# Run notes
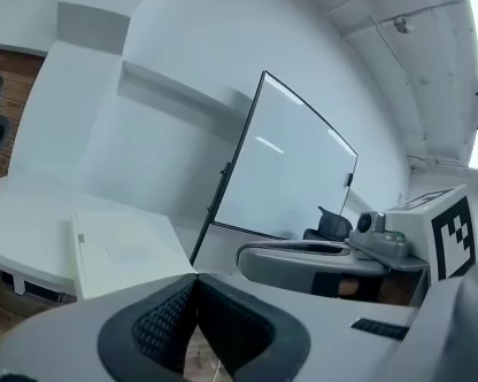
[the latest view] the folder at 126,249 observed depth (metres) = 0.31
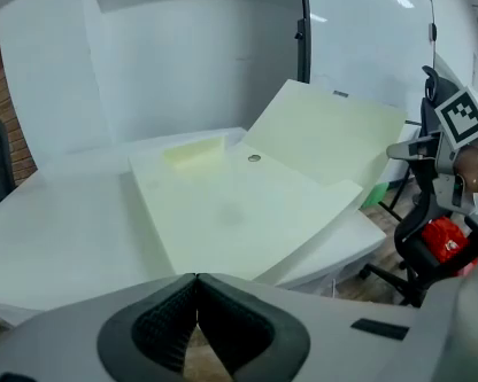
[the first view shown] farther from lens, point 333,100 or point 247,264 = point 333,100
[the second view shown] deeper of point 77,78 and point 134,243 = point 77,78
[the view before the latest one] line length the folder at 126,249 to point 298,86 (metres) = 1.47
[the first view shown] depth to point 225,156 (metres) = 1.16
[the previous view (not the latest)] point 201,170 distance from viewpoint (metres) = 1.09
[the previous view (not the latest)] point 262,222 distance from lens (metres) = 1.03
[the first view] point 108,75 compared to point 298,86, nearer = point 108,75
